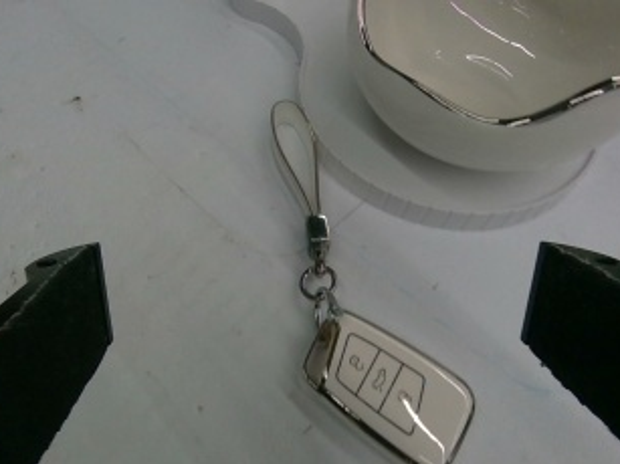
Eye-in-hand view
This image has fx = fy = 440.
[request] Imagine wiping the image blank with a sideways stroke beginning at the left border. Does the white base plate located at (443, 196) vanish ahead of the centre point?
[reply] No.
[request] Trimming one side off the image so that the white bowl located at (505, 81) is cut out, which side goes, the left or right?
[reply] Right.
